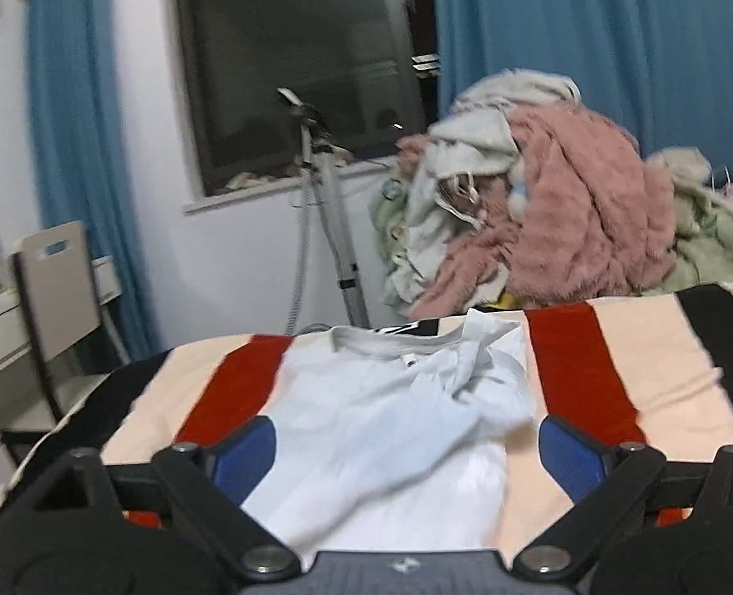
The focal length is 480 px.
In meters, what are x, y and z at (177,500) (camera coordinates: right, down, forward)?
(-0.032, 0.033, 0.069)

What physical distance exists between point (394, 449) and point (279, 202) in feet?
4.824

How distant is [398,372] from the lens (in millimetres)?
484

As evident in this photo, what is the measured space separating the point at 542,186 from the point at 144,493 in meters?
1.064

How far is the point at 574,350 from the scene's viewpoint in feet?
1.646

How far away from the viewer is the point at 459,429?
37.0 centimetres

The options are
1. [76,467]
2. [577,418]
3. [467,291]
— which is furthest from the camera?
[467,291]

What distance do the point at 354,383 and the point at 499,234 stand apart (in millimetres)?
760

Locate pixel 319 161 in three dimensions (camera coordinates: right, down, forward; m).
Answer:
(-0.140, -0.394, 1.339)

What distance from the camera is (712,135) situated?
1361 mm

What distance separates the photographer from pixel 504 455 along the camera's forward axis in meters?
0.365

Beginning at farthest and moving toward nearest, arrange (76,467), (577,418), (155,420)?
(155,420) → (577,418) → (76,467)

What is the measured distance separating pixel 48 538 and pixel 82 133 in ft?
6.661

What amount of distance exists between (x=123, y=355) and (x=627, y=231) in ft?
5.659

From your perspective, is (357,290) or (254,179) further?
(254,179)

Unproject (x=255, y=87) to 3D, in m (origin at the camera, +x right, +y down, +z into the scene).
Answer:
(-0.445, -0.816, 1.700)

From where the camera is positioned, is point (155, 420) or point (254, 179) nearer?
point (155, 420)

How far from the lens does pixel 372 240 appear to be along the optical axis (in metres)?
1.617

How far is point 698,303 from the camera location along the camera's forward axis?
503 mm

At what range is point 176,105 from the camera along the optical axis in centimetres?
166.7

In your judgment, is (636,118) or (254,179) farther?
(254,179)

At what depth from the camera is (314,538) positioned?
1.004 feet

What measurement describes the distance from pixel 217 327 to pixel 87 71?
48.34 inches
